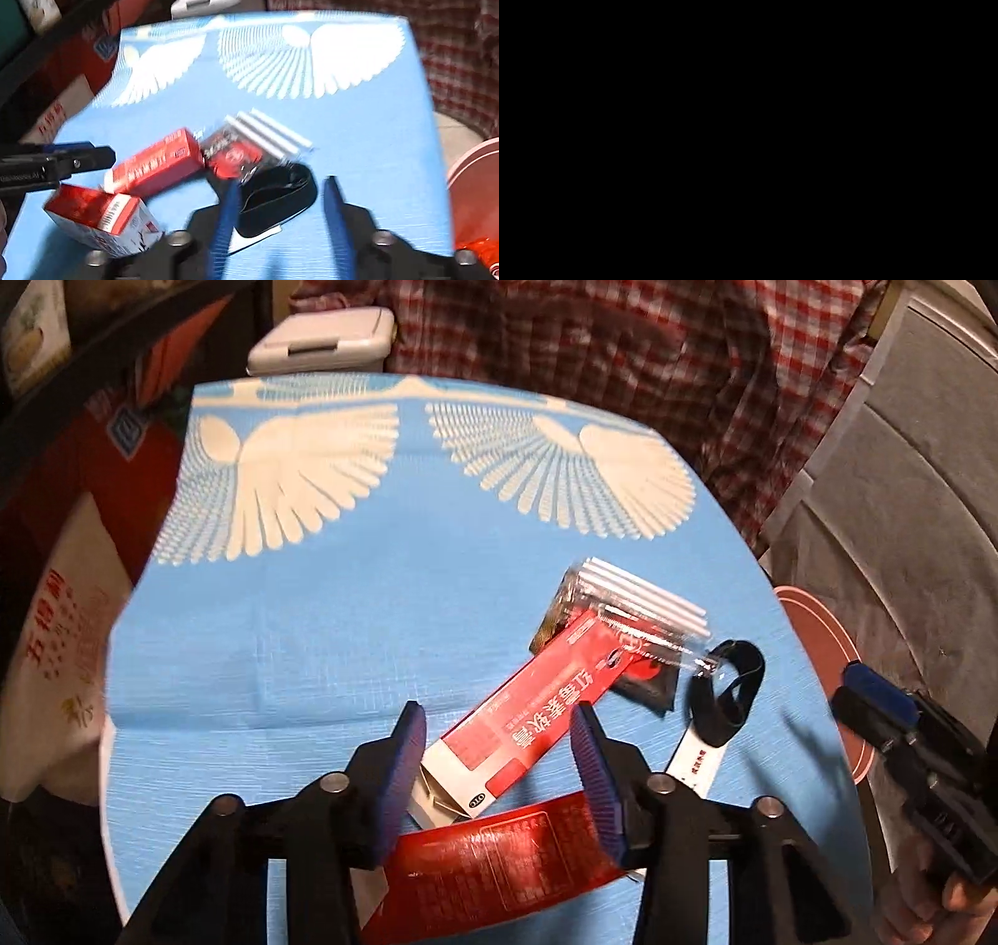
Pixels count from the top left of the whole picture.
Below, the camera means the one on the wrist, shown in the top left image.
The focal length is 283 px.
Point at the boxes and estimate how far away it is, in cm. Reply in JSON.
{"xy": [156, 168], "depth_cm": 22.7}
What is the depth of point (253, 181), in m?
0.200
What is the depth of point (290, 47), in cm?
37.5
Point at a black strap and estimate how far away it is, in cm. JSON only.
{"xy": [276, 200], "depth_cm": 18.3}
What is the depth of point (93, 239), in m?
0.180
